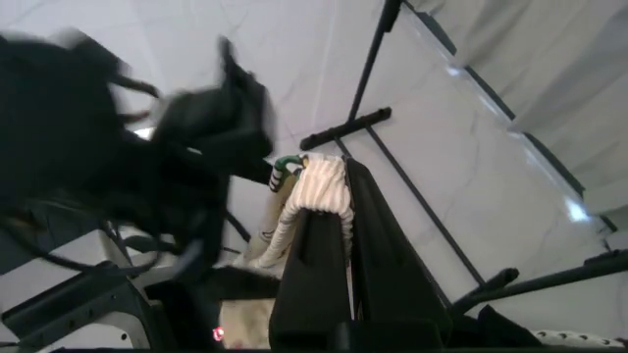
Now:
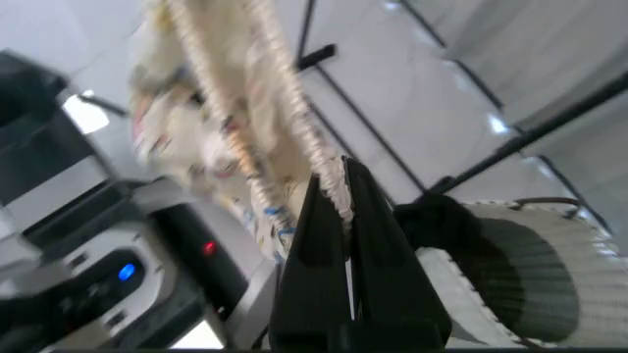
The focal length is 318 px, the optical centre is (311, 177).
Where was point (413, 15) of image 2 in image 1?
[477, 82]
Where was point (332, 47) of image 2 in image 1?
[387, 111]
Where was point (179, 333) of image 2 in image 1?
out of view
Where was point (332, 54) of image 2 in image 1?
[386, 118]
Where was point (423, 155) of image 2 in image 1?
[482, 239]
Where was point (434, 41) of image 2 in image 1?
[499, 111]
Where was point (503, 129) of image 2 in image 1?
[585, 217]
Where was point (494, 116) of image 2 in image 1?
[571, 200]
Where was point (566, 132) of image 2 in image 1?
out of view
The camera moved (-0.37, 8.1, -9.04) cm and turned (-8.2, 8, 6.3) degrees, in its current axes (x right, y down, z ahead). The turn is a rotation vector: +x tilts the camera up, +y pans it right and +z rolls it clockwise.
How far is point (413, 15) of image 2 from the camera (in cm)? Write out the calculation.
In image 1: (477, 82)
Lens distortion: small
With the camera's turn undone = (477, 82) rotated by (8.2, -8, -6.3) degrees = (418, 22)
Disparity in y = 22 − 15 = 7 px, too small to triangulate
Depth by eye ≈ 152.1 cm
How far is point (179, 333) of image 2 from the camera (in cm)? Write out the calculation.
In image 1: out of view, so can't triangulate
Depth by eye ≈ 44.0 cm
